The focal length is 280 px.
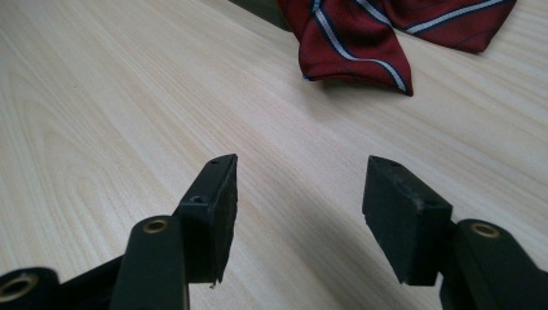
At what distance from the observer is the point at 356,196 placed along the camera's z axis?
0.135m

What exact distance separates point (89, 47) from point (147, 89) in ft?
0.260

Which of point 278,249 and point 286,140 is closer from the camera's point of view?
point 278,249

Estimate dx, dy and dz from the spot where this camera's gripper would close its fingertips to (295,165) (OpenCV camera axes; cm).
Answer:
(0.3, -0.1, 3.5)

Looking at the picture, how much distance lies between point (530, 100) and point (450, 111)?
0.037 metres

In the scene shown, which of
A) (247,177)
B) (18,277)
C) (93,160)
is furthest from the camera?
(93,160)

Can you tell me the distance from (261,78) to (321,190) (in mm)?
81

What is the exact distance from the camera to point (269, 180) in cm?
14.7

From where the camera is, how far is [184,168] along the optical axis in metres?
0.159

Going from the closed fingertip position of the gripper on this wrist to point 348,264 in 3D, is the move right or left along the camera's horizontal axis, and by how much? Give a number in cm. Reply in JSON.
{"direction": "right", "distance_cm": 2.4}

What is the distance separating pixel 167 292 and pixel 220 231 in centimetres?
2.8

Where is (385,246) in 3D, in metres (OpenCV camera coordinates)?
(0.033, 0.027, 0.083)

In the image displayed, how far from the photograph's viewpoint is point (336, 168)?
14.3 cm

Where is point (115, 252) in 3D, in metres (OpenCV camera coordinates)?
(-0.082, 0.051, 0.145)

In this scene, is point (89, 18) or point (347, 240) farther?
point (89, 18)

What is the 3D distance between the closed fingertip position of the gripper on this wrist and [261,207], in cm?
3.8

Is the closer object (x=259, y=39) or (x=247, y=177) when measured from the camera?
(x=247, y=177)

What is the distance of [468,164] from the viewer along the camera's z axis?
13.2 centimetres

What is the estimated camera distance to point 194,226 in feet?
0.230

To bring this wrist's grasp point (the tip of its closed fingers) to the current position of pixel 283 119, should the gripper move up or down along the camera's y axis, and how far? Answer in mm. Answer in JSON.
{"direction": "up", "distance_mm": 27}

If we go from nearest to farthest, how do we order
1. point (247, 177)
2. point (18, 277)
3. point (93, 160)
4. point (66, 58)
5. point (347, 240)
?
point (18, 277)
point (347, 240)
point (247, 177)
point (93, 160)
point (66, 58)

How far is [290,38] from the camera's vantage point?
18.6cm

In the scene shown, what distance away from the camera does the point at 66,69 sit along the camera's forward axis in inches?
8.43

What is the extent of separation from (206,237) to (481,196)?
123mm

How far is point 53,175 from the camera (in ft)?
0.570

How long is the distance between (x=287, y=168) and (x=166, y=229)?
3.50 inches

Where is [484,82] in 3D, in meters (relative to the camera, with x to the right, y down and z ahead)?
(0.112, -0.039, 0.148)
